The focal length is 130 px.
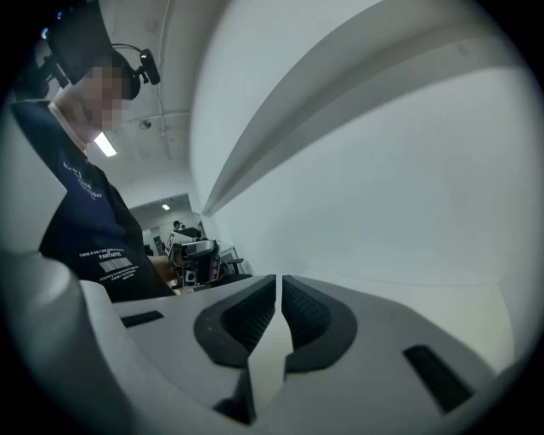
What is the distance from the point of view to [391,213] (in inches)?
11.72

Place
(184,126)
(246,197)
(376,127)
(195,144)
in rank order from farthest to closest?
(184,126) > (195,144) > (246,197) > (376,127)

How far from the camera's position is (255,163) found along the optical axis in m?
0.758

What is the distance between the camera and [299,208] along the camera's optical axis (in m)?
0.585

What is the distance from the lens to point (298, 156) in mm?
506

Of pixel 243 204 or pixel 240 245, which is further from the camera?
pixel 240 245

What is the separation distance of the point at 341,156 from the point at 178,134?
2934 mm

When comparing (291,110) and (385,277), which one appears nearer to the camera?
(385,277)

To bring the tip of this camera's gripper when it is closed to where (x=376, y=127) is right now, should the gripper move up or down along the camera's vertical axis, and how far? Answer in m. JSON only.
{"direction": "up", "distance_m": 0.293}

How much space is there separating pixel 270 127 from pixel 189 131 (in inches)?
79.77

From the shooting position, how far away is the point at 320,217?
0.509 meters

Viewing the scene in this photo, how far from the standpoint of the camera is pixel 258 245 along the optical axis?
1049 mm

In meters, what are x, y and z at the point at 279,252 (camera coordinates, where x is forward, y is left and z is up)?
(0.833, -0.024, -0.265)

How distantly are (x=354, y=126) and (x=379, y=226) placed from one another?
1.041ft

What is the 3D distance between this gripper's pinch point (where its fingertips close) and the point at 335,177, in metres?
0.411

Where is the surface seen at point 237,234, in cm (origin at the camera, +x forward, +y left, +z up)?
(142.8, 43.7, -25.0)

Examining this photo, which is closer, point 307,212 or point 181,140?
point 307,212

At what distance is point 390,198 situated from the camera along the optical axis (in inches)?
11.46

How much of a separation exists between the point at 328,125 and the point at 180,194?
3.427 meters

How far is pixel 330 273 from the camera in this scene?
53.3 cm

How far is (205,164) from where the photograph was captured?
1.156m

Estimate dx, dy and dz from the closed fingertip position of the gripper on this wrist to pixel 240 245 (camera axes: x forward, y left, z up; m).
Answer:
(1.340, 0.399, -0.331)

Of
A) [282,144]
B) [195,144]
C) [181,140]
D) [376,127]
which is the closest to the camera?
[376,127]

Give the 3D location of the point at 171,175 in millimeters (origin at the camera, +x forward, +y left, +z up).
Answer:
(2562, 2550, 922)

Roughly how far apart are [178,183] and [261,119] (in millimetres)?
3234

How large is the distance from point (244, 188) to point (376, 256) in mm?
910

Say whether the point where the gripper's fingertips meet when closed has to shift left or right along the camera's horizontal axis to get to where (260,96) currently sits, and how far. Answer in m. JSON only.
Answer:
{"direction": "left", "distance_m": 0.043}
